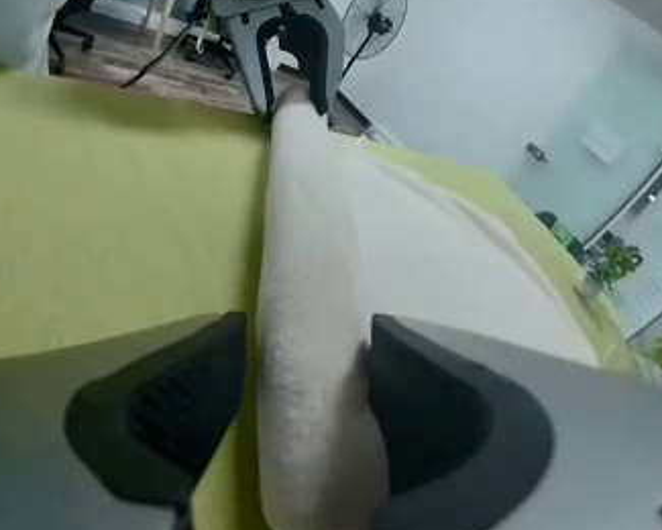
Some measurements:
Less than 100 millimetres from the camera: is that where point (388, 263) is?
no

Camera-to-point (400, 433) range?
91 millimetres

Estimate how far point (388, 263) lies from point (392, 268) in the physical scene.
3 millimetres

